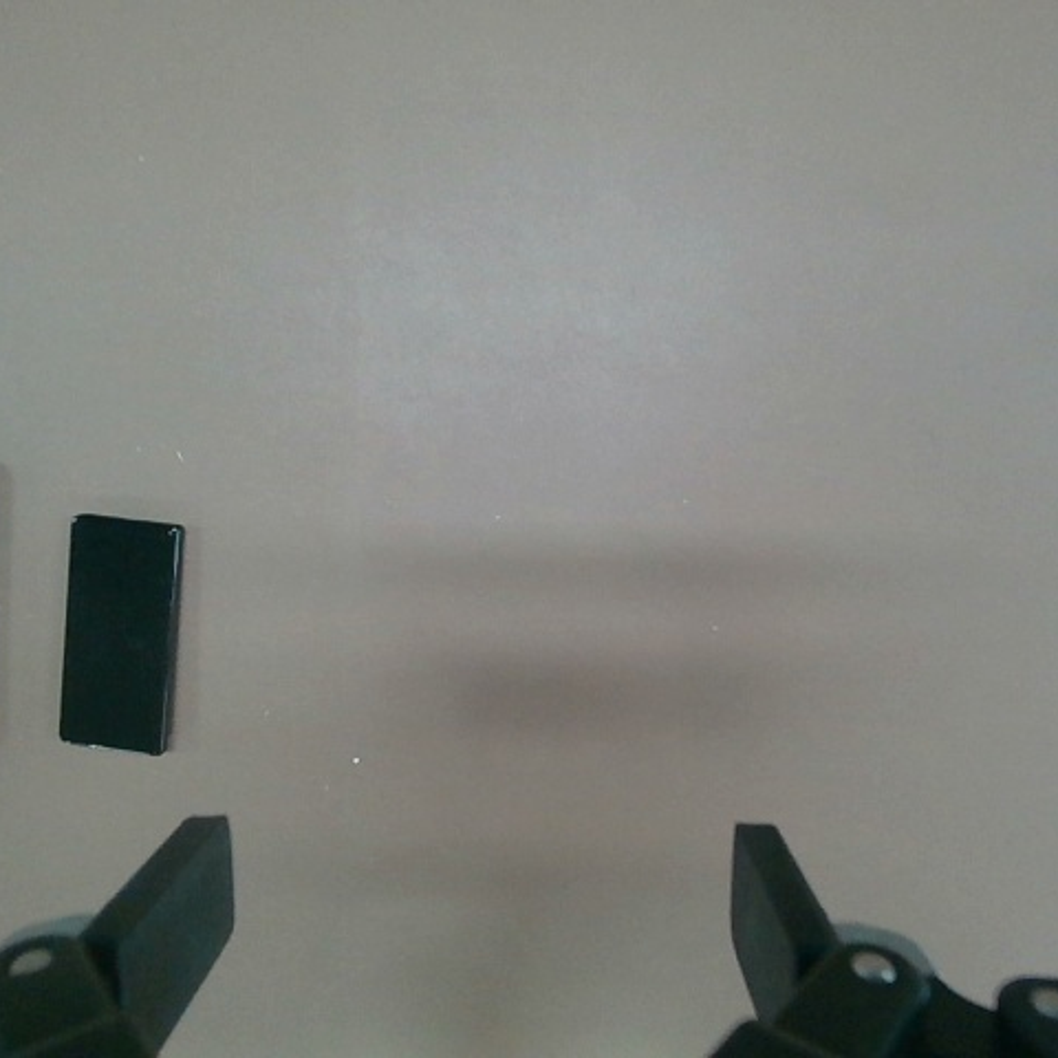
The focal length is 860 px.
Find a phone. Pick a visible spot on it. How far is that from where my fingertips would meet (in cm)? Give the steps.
Where the fingertips would meet: at (491, 842), depth ≈ 16.4 cm
Phone: at (124, 563), depth ≈ 56.1 cm
Forward = object depth - fingertip depth = 56.1 - 16.4 = 39.7 cm
Right of the fingertips ≈ -26.9 cm
Down from the fingertips ≈ -3.9 cm
Distance = sqrt(forward^2 + right^2 + down^2) = sqrt(39.7^2 + (-26.9)^2 + (-3.9)^2) = 48.1 cm
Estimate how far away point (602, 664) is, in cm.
57.0
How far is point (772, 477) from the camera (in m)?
0.55
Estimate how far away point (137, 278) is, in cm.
54.0
